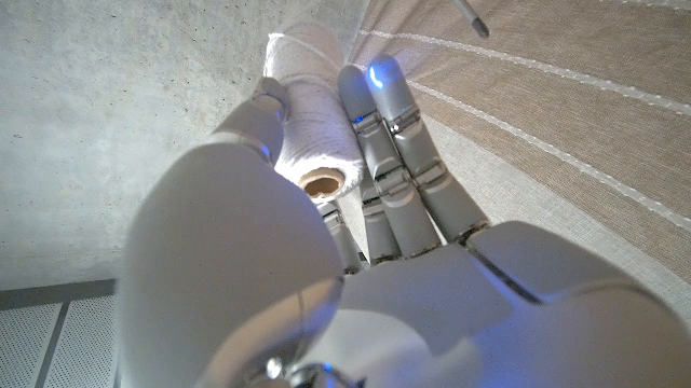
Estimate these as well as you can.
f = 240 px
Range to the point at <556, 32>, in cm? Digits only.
44
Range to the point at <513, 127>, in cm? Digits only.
48
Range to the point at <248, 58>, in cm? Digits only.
85
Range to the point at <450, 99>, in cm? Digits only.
59
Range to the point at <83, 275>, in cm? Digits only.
104
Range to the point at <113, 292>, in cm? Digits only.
109
